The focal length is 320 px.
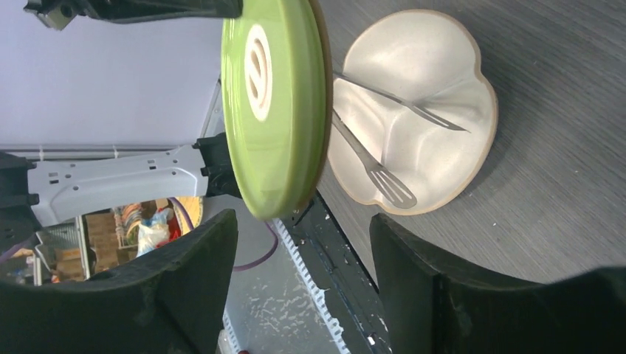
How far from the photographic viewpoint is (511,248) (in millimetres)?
291

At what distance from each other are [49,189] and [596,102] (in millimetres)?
528

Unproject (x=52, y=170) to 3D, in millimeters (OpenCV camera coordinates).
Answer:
(-299, -12, 368)

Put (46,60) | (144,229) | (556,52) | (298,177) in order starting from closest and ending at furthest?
(298,177), (556,52), (46,60), (144,229)

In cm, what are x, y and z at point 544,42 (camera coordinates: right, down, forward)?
(19.6, -11.5, 26.3)

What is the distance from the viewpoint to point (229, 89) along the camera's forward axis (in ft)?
0.60

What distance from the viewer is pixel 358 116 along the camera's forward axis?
382 millimetres

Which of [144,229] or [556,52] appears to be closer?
[556,52]

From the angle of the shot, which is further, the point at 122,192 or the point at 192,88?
the point at 192,88

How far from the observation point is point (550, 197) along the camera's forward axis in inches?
10.48

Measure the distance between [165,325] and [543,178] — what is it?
0.31 metres

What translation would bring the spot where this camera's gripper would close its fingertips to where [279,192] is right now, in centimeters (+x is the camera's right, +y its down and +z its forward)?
(-0.9, -1.3, -2.4)

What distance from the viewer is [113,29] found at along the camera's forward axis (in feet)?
1.83

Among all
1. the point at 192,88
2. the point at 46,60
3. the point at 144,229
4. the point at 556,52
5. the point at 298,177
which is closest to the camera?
the point at 298,177

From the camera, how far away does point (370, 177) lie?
0.33m

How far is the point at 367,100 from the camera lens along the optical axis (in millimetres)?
365

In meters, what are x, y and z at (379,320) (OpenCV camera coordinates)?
(0.092, 0.183, 0.416)

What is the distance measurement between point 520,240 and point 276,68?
0.917ft

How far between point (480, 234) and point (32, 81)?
2.421 feet

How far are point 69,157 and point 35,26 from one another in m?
0.27

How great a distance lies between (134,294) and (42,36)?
659mm

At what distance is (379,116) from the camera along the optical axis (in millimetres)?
356

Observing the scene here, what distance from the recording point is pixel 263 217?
152 mm

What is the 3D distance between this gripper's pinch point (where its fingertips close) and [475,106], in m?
0.21

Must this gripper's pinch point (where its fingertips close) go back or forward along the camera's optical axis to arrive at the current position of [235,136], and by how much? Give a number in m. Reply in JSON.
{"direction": "forward", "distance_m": 0.034}

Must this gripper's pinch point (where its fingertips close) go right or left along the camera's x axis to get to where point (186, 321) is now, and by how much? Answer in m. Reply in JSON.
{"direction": "left", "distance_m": 0.031}

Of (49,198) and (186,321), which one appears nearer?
(186,321)
